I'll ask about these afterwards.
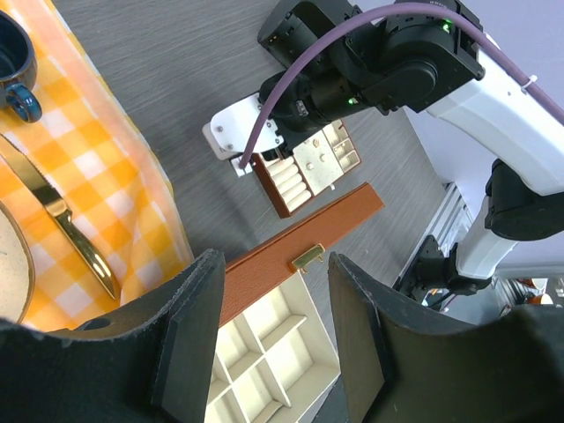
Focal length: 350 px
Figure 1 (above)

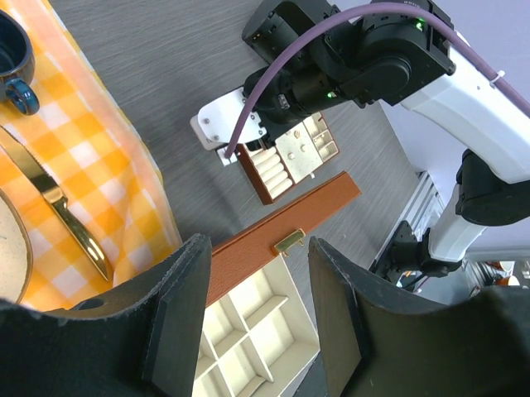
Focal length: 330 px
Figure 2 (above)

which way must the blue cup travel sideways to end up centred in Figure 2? Right.
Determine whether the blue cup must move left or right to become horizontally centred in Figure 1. Right.
